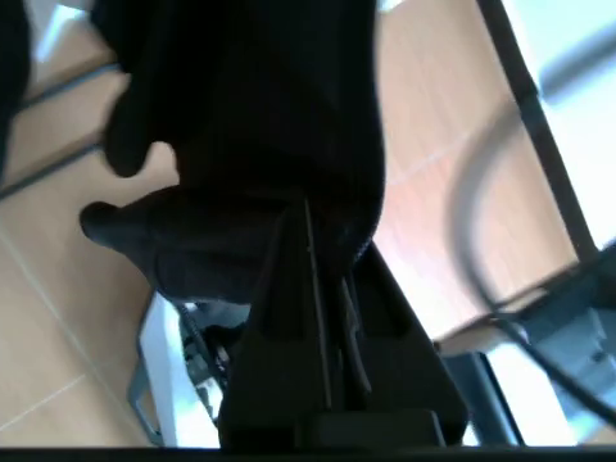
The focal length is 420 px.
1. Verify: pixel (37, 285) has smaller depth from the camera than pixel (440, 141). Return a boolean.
true
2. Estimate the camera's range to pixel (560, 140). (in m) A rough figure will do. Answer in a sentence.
It's about 1.5 m away.
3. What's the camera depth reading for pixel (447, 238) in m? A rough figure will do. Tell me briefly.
1.5 m from the camera.
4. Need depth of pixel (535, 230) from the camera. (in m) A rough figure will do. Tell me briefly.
1.6 m, roughly.
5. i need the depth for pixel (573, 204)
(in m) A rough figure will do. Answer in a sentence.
I'd estimate 1.6 m.
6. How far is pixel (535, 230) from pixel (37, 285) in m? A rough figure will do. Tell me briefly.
Just about 1.6 m.
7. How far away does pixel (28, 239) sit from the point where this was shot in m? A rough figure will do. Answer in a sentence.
The depth is 1.0 m.
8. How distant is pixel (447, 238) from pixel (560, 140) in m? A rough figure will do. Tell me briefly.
approx 0.5 m
